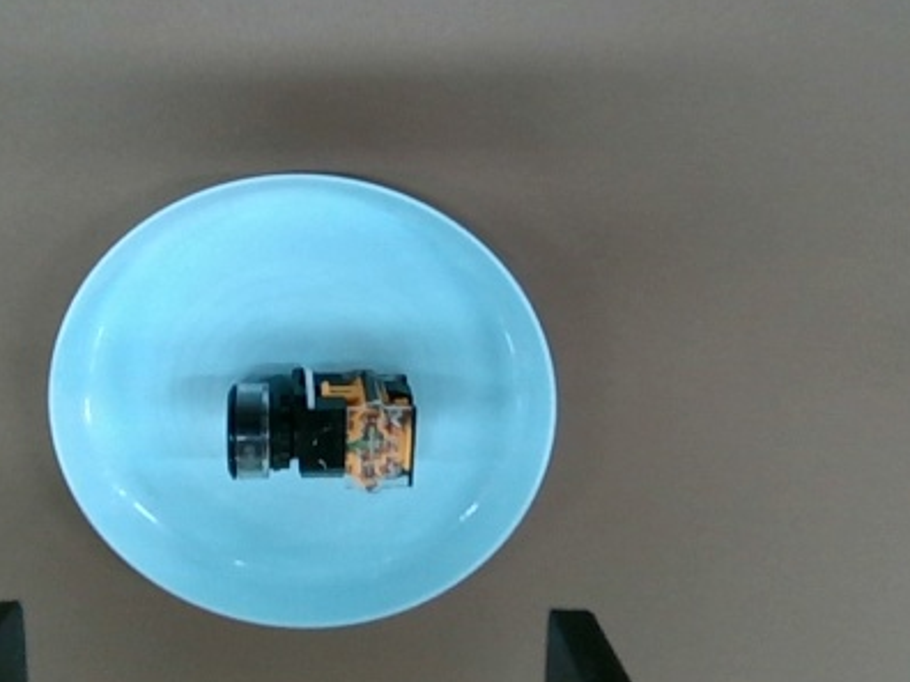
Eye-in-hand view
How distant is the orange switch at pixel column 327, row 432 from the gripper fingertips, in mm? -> about 149 mm
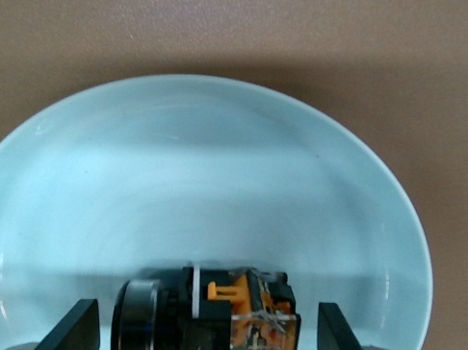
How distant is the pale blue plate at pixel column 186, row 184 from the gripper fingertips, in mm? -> about 60 mm
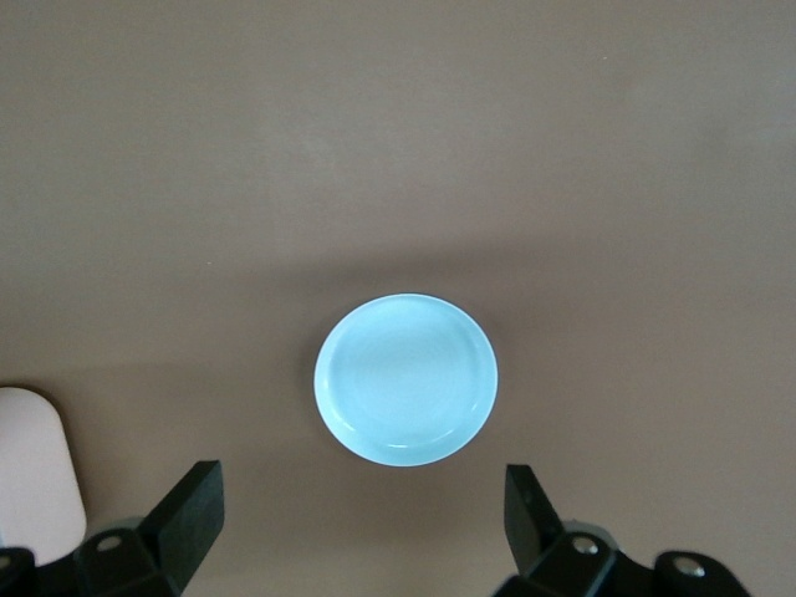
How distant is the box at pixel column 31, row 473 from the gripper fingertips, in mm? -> about 416 mm
